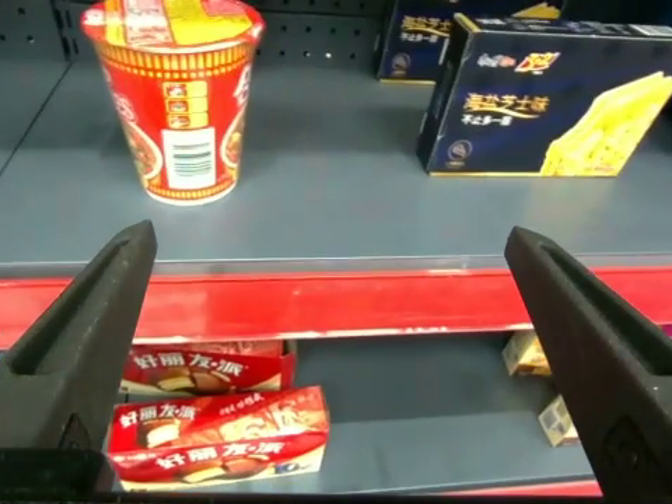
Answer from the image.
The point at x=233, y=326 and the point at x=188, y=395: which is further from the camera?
the point at x=188, y=395
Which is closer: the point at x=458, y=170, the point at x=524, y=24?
the point at x=524, y=24
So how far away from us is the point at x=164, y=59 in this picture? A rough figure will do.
0.22 metres
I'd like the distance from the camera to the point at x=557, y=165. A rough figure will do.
0.36 metres
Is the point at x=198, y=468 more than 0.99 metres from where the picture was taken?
no
